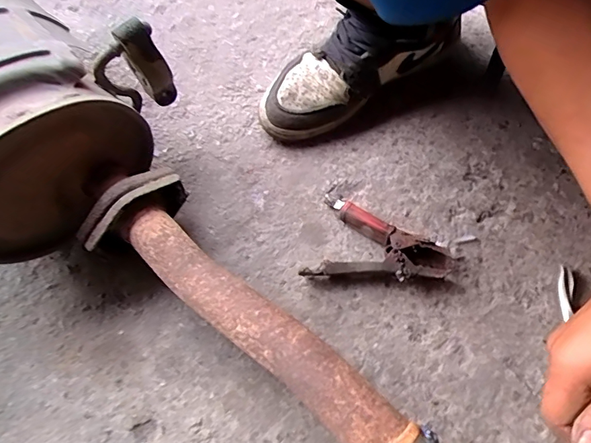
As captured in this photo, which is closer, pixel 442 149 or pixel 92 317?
pixel 92 317

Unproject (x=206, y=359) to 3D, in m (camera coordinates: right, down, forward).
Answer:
(-0.081, 0.126, 0.394)

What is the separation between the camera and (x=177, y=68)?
1.792 feet

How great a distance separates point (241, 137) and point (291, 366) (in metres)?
0.290

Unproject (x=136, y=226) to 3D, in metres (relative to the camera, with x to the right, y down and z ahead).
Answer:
(-0.139, 0.004, 0.380)

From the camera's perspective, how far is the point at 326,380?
0.289m

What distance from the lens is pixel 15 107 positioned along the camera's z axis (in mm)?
332

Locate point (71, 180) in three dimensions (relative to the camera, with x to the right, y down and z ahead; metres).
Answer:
(-0.204, -0.037, 0.394)

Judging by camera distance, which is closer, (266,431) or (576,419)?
(576,419)

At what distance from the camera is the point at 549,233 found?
0.425 metres

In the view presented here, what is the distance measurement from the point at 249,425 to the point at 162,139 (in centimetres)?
32.2

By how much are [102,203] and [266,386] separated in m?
0.214

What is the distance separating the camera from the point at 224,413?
1.228 feet

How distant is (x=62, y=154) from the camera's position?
1.205 ft

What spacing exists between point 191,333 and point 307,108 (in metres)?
0.259

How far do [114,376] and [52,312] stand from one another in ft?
0.302

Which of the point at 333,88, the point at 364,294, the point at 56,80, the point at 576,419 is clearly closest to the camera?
the point at 576,419

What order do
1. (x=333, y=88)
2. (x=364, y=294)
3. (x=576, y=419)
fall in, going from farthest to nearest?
(x=333, y=88), (x=364, y=294), (x=576, y=419)

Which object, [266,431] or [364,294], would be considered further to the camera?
[364,294]

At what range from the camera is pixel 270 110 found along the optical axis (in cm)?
47.6

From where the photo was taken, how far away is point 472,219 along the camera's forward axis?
43.9 centimetres

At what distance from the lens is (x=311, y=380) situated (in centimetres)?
29.0

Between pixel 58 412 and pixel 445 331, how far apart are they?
35.3cm
